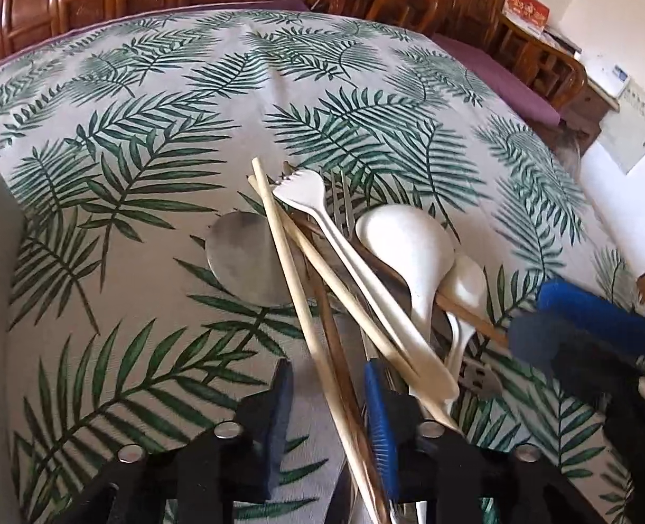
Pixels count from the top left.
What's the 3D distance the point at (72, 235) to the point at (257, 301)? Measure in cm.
11.5
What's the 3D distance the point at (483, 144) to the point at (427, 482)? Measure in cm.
31.1
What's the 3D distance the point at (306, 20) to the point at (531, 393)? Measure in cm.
54.4
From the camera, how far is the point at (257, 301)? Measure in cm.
14.4
